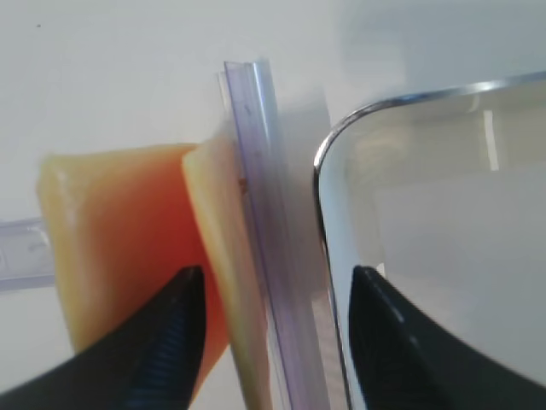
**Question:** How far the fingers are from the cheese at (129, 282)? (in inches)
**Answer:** About 1.6 inches

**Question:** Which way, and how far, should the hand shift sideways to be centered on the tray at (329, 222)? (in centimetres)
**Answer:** 2.3 centimetres right

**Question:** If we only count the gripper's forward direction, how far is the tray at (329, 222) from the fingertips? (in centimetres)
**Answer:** About 5.6 centimetres

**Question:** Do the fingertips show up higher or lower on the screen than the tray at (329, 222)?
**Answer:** Lower

